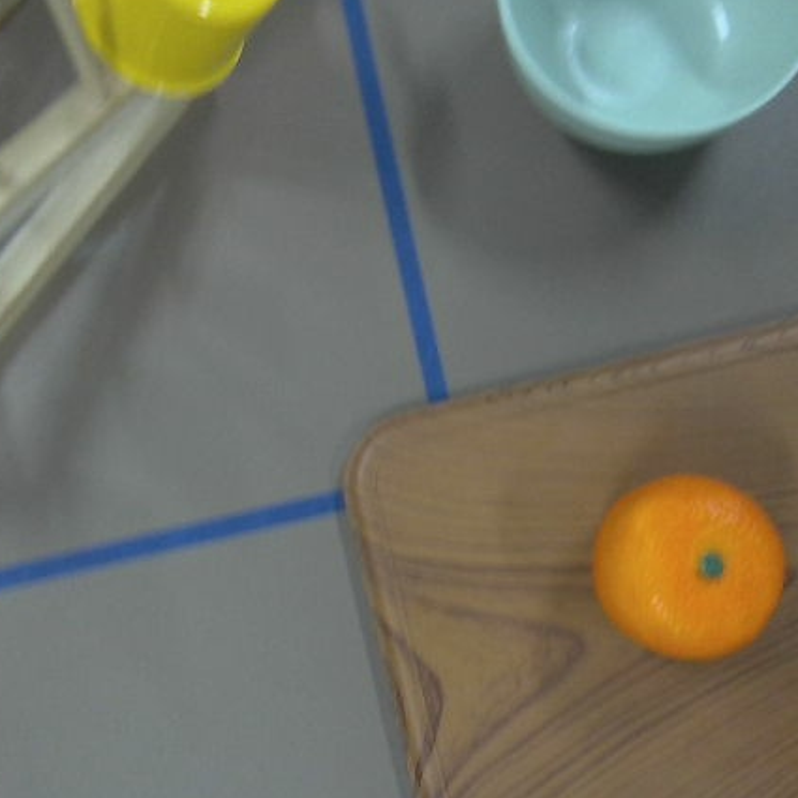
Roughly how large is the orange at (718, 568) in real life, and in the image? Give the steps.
Actual size: about 7.2 cm
Edges: (594, 568), (787, 568)
Size in the image = 787 - 594 = 193 px
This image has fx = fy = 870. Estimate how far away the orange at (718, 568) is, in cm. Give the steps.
Depth = focal length * actual size / size in the image = 870 * 7.2 / 193 = 32.5 cm
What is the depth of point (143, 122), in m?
0.402
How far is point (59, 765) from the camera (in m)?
0.392
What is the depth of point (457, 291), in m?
0.408
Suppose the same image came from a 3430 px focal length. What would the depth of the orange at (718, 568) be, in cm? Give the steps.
Depth = focal length * actual size / size in the image = 3430 * 7.2 / 193 = 128.0 cm
